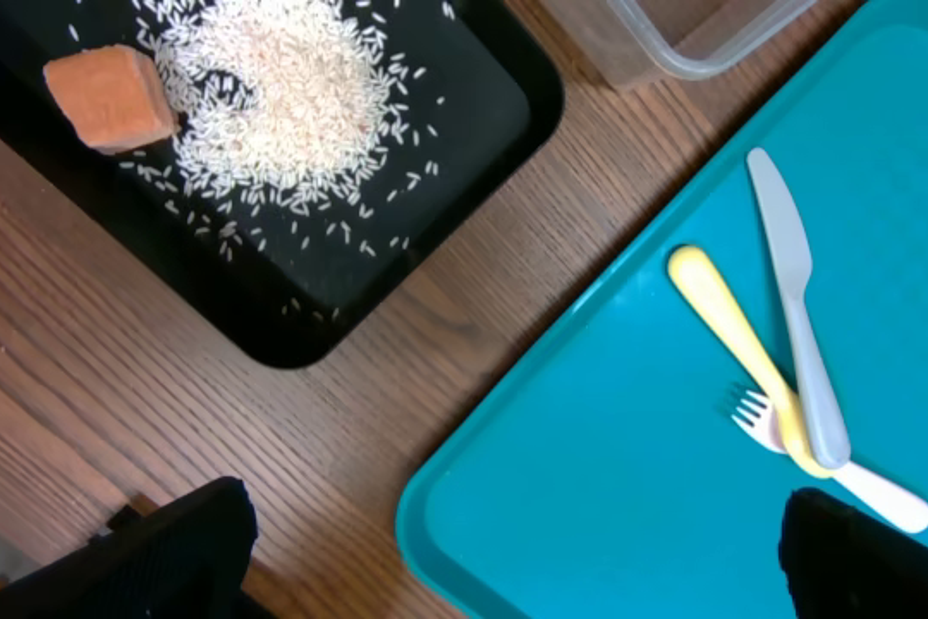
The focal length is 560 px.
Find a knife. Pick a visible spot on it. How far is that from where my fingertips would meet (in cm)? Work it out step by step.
Where the fingertips would meet: at (513, 509), depth ≈ 9.5 cm
Knife: at (786, 238), depth ≈ 29.7 cm
Ahead = object depth - fingertip depth = 29.7 - 9.5 = 20.2 cm
Right of the fingertips ≈ 14.4 cm
Down from the fingertips ≈ -7.3 cm
Straight-line distance = sqrt(ahead^2 + right^2 + down^2) = sqrt(20.2^2 + 14.4^2 + (-7.3)^2) = 25.9 cm
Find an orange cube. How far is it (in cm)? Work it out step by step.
Position in the image: (102, 79)
Edges: (67, 117), (158, 77)
Size in pixels = sqrt((158 - 67)^2 + (117 - 77)^2) = 99 px
Real size ≈ 4.0 cm
Depth = focal length * real size / size in pixels = 560 * 4.0 / 99 = 22.6 cm
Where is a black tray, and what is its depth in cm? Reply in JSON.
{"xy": [492, 74], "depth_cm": 27.1}
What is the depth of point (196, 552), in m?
0.079
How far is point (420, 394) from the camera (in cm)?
30.2
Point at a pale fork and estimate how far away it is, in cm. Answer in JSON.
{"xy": [897, 504], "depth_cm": 33.5}
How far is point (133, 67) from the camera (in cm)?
23.4
